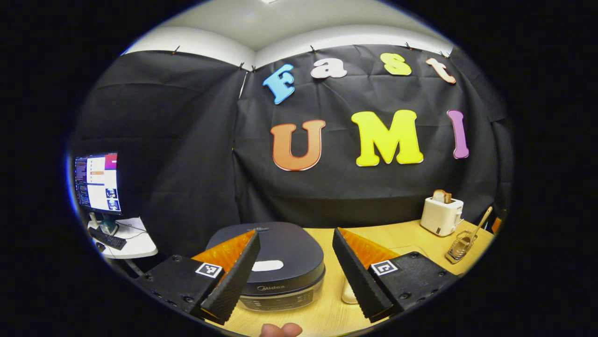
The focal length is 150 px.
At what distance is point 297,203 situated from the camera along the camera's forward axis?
0.756 meters

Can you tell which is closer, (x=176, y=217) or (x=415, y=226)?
(x=415, y=226)

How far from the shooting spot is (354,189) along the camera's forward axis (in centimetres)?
65.9

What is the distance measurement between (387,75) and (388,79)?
0.038 metres

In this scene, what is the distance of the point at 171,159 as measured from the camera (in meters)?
0.622

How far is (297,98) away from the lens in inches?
32.03

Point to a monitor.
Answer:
(96, 182)

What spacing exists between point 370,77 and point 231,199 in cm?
117.4

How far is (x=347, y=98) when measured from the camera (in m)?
0.683

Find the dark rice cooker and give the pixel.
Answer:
(280,262)

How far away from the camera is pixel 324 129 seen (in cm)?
74.8

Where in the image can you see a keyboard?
(108,238)

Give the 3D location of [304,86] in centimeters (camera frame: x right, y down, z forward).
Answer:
(4.3, -59.0, 79.3)

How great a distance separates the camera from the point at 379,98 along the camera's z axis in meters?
0.601

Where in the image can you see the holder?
(460, 246)

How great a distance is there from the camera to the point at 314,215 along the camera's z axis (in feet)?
2.411

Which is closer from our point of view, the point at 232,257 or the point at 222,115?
the point at 232,257

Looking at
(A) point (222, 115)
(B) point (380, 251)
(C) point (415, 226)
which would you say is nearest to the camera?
(B) point (380, 251)

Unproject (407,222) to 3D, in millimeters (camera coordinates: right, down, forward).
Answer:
(574, 309, 569)

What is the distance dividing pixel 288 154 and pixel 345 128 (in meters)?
0.344

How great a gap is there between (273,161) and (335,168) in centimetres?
34.3
